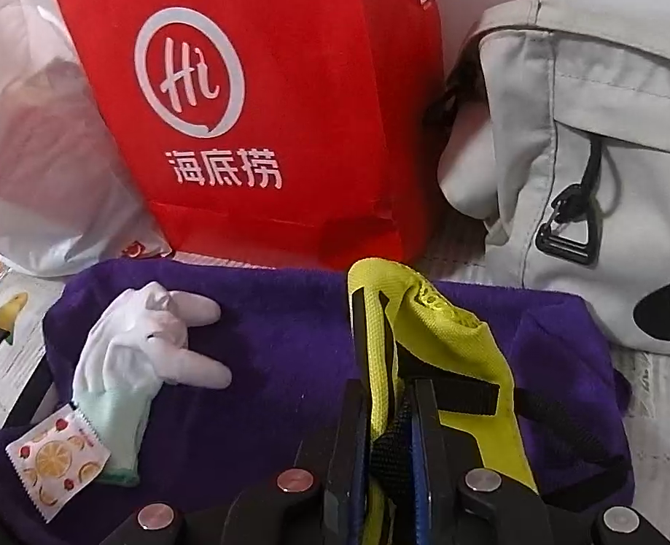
### What is the Euclidean distance between the point at x=641, y=477 and the point at x=520, y=378? Answer in millimeters.
87

### Work out how far the fruit-print sachet is from the camera's viewpoint. Answer in millimeters.
215

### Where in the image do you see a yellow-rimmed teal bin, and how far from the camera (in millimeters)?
Not in this picture.

### I want to know how far the point at x=414, y=235 is from the camera. Answer in millimeters.
276

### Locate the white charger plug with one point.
Not in frame.

